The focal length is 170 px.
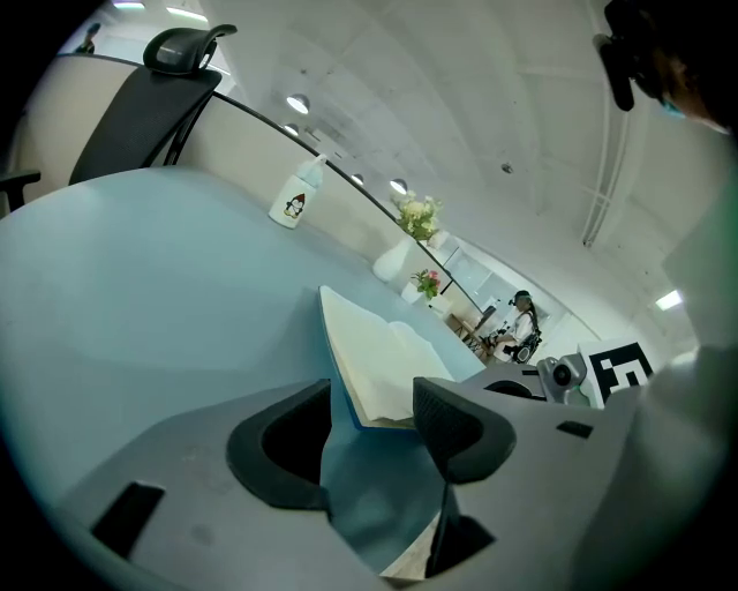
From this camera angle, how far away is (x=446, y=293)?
154.1 centimetres

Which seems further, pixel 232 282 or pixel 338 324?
pixel 338 324

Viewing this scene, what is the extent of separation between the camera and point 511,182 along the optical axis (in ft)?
8.872

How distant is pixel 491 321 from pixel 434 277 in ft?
11.674

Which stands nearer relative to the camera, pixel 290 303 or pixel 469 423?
pixel 469 423

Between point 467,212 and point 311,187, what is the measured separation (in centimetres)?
448.1

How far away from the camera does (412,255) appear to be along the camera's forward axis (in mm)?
1024

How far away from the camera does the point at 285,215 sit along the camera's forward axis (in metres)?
0.407

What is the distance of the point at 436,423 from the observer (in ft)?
0.269

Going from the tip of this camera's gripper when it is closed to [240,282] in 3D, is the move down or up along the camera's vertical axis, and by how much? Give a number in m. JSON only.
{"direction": "up", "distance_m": 0.067}

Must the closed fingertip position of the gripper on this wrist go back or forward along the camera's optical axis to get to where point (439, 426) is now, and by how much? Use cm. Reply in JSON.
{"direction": "back", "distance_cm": 3.1}

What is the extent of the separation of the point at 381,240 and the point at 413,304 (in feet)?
1.239

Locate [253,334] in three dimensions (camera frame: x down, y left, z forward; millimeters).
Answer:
(35, 104, 133)

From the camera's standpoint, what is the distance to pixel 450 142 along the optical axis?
2865mm

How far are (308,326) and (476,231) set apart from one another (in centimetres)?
439.9

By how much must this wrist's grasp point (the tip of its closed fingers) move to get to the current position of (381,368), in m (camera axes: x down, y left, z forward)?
(0.039, -0.003, 0.095)

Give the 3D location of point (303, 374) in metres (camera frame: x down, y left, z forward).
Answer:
(0.069, 0.059, 0.136)

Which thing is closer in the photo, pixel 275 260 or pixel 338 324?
pixel 338 324

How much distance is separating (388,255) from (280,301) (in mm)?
519

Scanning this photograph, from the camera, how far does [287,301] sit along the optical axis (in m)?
0.201

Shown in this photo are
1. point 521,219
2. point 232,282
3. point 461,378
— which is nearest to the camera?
point 232,282

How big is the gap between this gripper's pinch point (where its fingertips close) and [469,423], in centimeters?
6.1

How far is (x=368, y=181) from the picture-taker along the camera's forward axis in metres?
5.516

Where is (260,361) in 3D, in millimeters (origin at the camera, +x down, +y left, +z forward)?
(53, 88, 118)

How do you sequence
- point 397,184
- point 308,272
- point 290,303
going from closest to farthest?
point 290,303
point 308,272
point 397,184

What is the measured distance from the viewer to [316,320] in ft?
0.686

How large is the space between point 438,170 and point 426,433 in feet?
18.011
